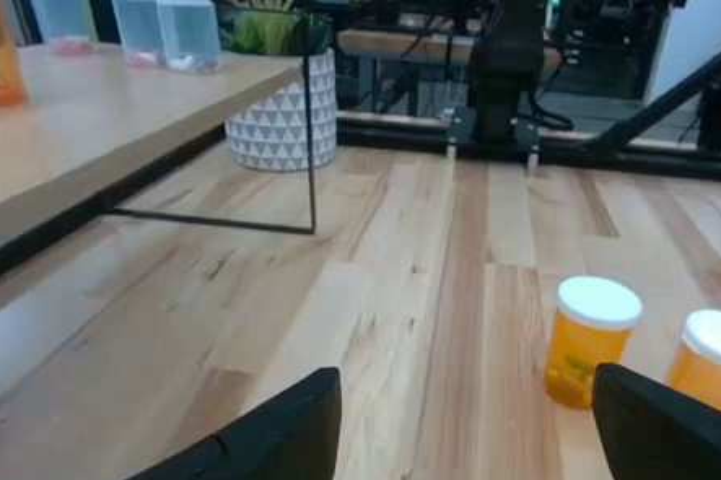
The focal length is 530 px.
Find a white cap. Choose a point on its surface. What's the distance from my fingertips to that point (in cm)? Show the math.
Where the fingertips would meet: pixel (467, 391), depth ≈ 11.0 cm
White cap: pixel (599, 303), depth ≈ 28.2 cm
Ahead = object depth − fingertip depth = 28.2 − 11.0 = 17.2 cm
Right of the fingertips ≈ 8.7 cm
Down from the fingertips ≈ -1.7 cm
Total distance = √(ahead² + right² + down²) = √(17.2² + 8.7² + (-1.7)²) = 19.3 cm
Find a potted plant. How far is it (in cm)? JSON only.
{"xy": [259, 25], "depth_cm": 55.6}
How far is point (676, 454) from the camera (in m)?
0.078
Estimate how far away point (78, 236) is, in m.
0.451
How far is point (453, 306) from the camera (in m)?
0.392
